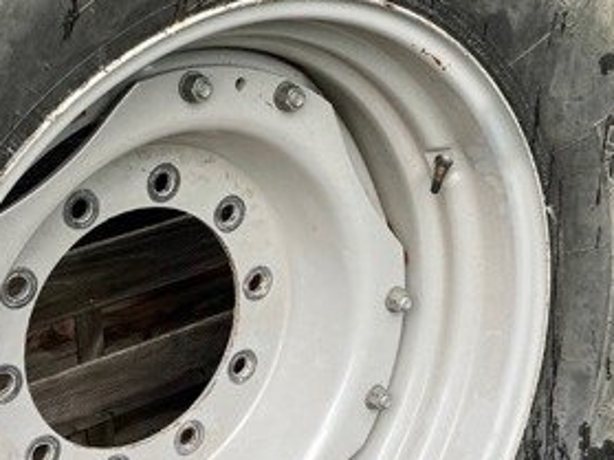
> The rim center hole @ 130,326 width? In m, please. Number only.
0.31
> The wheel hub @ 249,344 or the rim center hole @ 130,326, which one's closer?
wheel hub
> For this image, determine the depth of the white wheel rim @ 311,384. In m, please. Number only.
2.36
